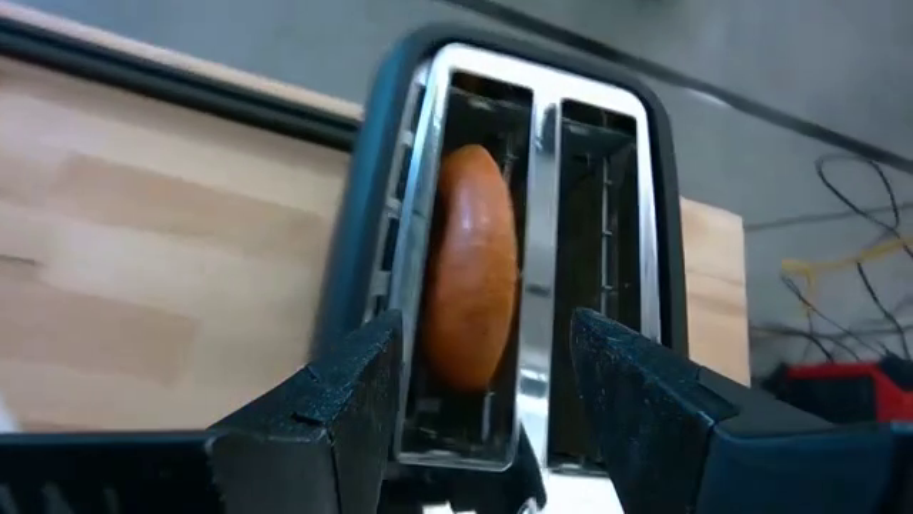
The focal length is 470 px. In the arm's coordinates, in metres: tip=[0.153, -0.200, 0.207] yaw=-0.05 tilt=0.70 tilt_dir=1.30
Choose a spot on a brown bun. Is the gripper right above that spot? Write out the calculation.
Brown bun: at (471, 264)
Going straight down, the gripper lands at: (468, 354)
Gap right in the image ≈ 0.001 m
Gap up in the image ≈ 0.028 m
Image right, in the arm's axes = (cos(yaw), sin(yaw)) = (cos(-0.05), sin(-0.05)) = (0.999, -0.050)
Image up, in the arm's axes = (-sin(yaw), cos(yaw)) = (0.050, 0.999)
Move = gap right * image right + gap up * image up = 0.001 * (0.999, -0.050) + 0.028 * (0.050, 0.999) = (0.002, 0.028) m
Goal = tip + move = (0.153, -0.200) + (0.002, 0.028) = (0.155, -0.172) m
Length of the move = sqrt(0.002^2 + 0.028^2) = 0.028 m
Lined up (within 0.02 m)? 0.028 >= 0.02, so no
